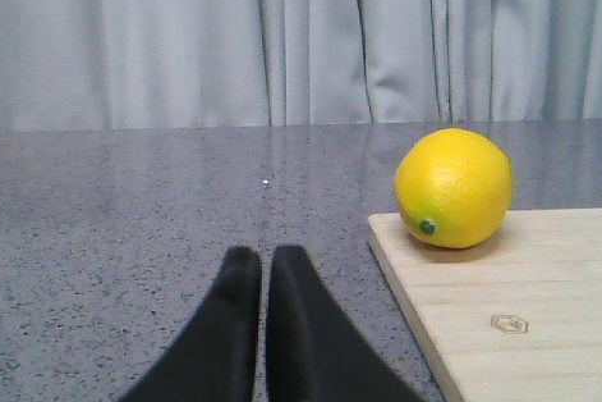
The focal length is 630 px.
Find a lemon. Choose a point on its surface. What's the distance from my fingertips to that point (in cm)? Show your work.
Where the fingertips would meet: at (264, 290), depth ≈ 11.6 cm
Lemon: at (454, 187), depth ≈ 35.0 cm
Ahead = object depth − fingertip depth = 35.0 − 11.6 = 23.4 cm
Right of the fingertips ≈ 10.4 cm
Down from the fingertips ≈ 0.9 cm
Distance = √(ahead² + right² + down²) = √(23.4² + 10.4² + 0.9²) = 25.6 cm
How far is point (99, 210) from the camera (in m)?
0.499
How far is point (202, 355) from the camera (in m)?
0.077
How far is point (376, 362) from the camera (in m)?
0.077
